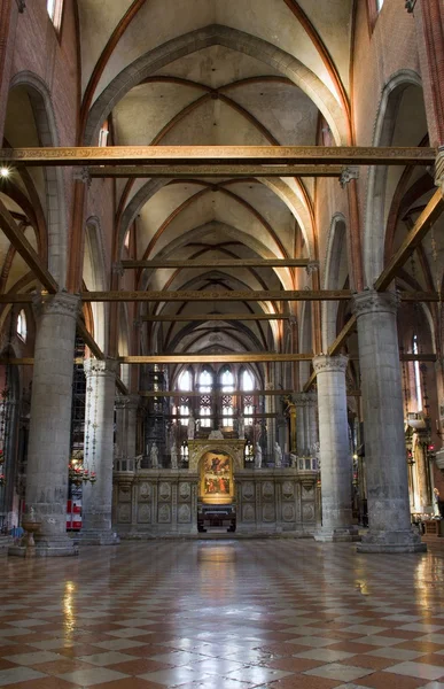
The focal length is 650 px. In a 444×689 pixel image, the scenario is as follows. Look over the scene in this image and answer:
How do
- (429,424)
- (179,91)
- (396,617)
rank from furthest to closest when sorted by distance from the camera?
1. (429,424)
2. (179,91)
3. (396,617)

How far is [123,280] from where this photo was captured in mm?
30109

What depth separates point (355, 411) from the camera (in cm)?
4500

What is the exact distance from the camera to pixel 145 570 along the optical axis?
1247 cm

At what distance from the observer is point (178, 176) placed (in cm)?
1833

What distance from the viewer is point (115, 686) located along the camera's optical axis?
374 cm

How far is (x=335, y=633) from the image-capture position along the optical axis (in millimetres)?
5371

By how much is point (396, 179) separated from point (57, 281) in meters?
10.3

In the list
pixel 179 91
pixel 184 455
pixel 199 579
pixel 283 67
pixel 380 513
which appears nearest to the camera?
pixel 199 579

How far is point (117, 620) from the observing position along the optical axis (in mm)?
6145

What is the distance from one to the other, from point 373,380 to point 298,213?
12.8 m

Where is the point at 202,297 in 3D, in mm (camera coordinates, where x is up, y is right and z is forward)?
(1407, -591, 19641)

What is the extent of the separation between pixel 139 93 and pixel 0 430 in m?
18.7

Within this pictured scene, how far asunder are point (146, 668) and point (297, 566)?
30.5 ft

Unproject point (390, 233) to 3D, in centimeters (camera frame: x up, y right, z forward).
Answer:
(322, 491, 1888)

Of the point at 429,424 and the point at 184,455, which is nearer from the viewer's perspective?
the point at 429,424

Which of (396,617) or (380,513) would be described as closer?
(396,617)

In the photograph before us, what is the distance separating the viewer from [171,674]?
404 centimetres

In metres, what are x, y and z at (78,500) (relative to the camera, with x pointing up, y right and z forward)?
(-9.54, -8.80, 39.81)

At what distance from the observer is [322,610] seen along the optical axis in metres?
6.78

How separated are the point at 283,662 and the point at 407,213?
23.3 m

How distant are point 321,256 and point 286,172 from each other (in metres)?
9.88
